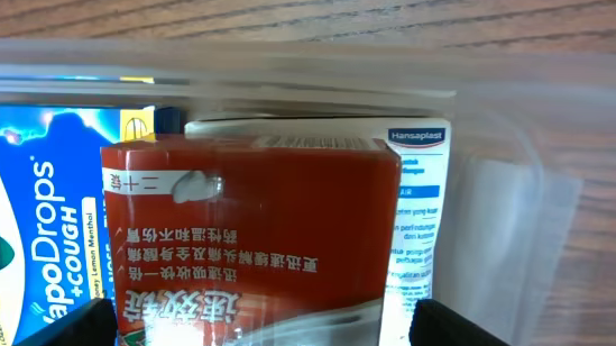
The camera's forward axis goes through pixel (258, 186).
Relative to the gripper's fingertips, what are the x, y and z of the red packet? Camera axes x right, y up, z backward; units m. [-0.001, 0.028, 0.015]
